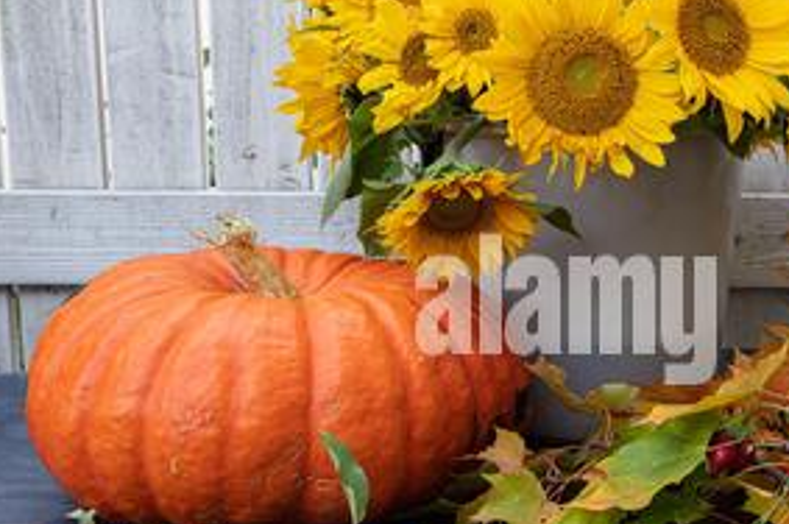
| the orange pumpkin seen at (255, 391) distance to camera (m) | 1.199 |
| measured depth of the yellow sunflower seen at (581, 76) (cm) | 120.9 |
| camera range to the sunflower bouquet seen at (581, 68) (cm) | 120.8 |
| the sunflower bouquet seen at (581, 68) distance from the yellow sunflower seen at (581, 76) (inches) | 0.2 |
